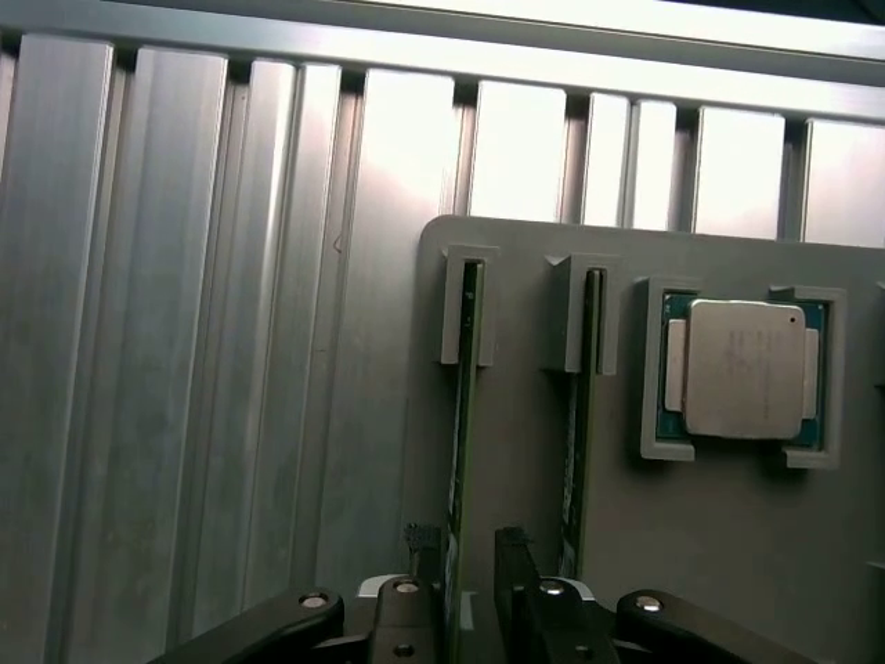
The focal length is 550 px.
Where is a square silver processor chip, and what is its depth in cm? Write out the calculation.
Position in the image: (744, 363)
Opposite edges: (741, 437), (748, 302)
Size in the image = √((748 - 741)² + (437 - 302)²) = 135 px
Real size ≈ 4.2 cm
Depth = focal length · real size / size in the image = 550 · 4.2 / 135 = 17.1 cm
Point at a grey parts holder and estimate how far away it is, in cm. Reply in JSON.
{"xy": [766, 542], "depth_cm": 18.1}
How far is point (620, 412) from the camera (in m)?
0.180
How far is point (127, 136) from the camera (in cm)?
18.9
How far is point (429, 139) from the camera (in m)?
0.191
